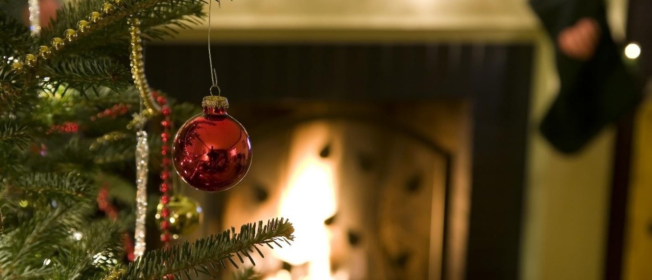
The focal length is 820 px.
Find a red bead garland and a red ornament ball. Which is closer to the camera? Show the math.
Red bead garland: pixel (165, 167), depth ≈ 75.7 cm
Red ornament ball: pixel (212, 148), depth ≈ 61.1 cm
Depths: 61.1 < 75.7
Closer to the camera: red ornament ball
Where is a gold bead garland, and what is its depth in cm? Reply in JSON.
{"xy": [140, 70], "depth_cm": 65.5}
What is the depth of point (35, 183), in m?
0.69
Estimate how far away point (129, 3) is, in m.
0.61
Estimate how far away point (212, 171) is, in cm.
61.6
